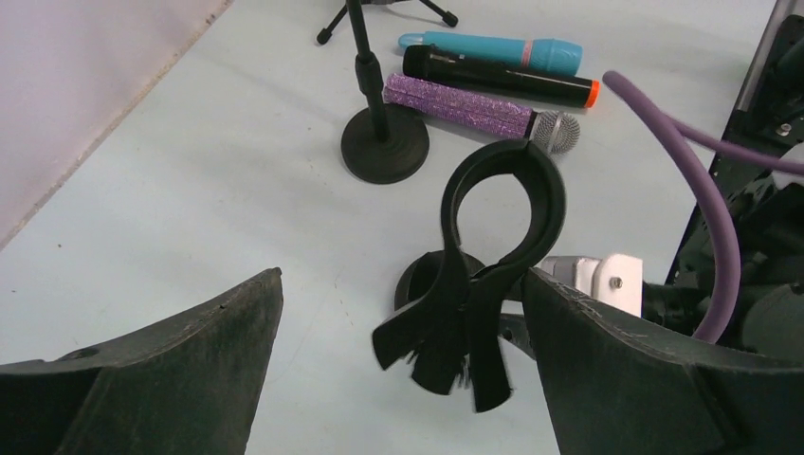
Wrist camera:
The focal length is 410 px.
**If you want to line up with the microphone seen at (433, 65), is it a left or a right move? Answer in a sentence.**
Measured against the claw, the microphone seen at (433, 65) lies right.

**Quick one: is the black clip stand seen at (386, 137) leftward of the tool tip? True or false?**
True.

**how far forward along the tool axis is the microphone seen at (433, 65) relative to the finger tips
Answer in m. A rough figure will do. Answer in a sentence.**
The forward offset of the microphone seen at (433, 65) from the gripper's fingertips along the gripper's axis is 0.40 meters.

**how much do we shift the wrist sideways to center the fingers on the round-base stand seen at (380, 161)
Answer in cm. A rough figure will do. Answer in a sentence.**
Seen from the wrist camera, the round-base stand seen at (380, 161) is offset from the fingertips by 3 centimeters to the left.

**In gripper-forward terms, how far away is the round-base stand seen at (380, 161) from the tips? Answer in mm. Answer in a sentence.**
Only counting the approach direction, the round-base stand seen at (380, 161) is forward of the fingertip plane by 294 millimeters.

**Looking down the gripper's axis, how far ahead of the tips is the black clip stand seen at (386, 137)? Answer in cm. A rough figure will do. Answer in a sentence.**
The approach-axis offset between the TCP and the black clip stand seen at (386, 137) is 32 centimeters.

